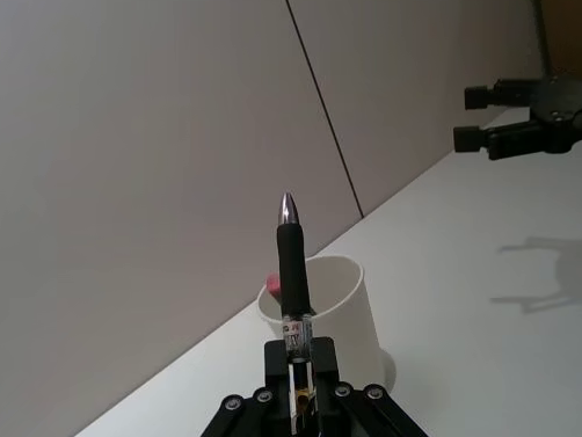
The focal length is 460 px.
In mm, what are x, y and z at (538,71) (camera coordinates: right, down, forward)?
(539, -321, 986)

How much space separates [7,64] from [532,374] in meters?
0.527

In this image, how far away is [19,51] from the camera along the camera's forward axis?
41.6 cm

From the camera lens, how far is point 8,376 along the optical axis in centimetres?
45.0

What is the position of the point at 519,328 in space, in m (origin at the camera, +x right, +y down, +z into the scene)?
(0.200, 0.096, 0.405)

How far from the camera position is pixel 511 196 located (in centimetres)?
61.7

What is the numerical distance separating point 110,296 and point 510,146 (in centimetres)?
41.9

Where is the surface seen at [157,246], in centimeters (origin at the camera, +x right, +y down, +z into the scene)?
(-15.5, 3.2, 52.6)

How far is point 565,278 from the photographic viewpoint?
441 mm

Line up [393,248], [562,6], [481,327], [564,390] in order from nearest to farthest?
1. [564,390]
2. [481,327]
3. [393,248]
4. [562,6]

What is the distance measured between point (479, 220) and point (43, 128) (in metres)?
0.514

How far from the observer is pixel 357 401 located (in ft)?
0.492

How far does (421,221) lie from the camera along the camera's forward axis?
62.6 cm

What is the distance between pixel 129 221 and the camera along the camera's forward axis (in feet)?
1.648

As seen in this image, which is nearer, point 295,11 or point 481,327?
point 481,327

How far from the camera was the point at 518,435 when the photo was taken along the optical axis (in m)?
0.320

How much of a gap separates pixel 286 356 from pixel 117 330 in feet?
1.310

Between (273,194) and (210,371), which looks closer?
(210,371)

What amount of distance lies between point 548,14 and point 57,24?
0.924m

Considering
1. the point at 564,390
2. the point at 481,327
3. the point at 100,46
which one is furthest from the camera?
the point at 100,46

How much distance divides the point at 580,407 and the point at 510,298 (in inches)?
5.09

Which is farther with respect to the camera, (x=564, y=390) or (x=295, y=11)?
(x=295, y=11)

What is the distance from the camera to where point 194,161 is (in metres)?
0.539
